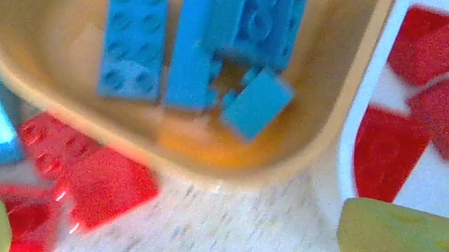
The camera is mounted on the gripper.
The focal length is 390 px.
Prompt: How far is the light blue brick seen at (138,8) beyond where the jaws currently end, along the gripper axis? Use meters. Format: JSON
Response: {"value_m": 0.132}

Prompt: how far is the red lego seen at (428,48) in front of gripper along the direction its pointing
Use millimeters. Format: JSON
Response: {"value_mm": 119}

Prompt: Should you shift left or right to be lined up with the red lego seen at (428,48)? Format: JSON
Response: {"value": "right"}

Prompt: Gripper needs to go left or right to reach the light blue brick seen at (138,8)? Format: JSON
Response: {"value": "left"}

